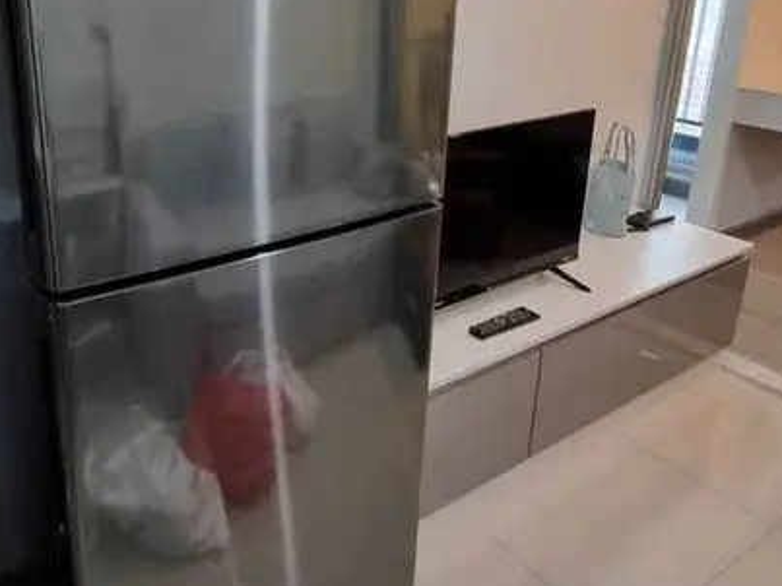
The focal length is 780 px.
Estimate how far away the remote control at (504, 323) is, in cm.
213.2
